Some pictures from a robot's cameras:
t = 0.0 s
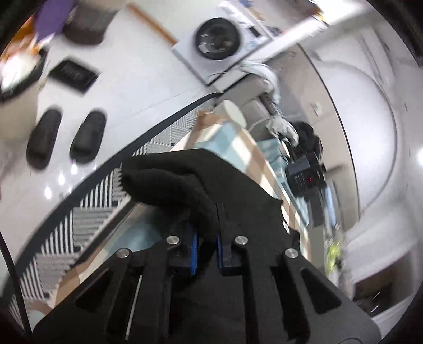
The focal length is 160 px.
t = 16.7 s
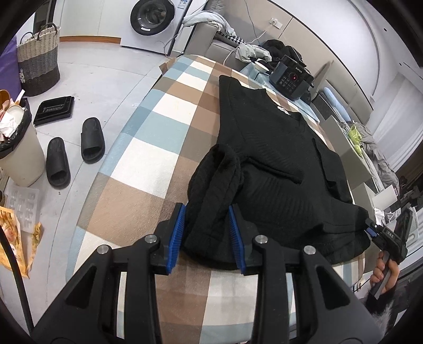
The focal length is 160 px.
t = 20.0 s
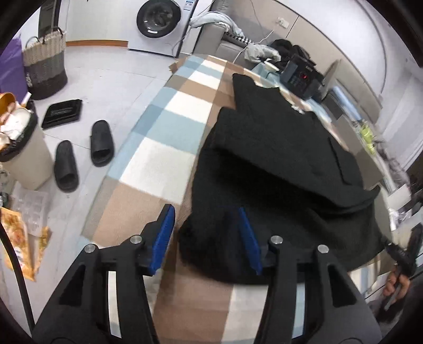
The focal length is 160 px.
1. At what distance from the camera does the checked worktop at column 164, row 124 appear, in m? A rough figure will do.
approx. 0.2 m
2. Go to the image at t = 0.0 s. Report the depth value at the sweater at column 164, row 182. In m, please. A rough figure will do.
approx. 0.1 m
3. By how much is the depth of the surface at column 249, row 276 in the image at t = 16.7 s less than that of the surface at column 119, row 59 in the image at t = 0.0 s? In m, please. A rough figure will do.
0.7 m
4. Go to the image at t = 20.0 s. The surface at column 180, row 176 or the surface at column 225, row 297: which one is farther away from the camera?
the surface at column 180, row 176
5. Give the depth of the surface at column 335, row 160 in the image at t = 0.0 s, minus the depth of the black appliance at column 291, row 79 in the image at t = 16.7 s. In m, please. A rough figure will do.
1.4 m
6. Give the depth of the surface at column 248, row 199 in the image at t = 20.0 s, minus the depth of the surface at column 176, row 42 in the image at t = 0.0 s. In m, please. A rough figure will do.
-1.3 m
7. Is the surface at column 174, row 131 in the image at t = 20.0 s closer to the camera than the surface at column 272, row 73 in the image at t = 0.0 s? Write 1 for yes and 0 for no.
1
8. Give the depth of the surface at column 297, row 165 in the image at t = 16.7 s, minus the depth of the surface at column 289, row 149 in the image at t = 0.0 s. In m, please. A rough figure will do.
-1.0 m
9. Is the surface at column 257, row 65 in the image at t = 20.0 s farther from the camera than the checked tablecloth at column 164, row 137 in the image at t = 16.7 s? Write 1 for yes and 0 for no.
1
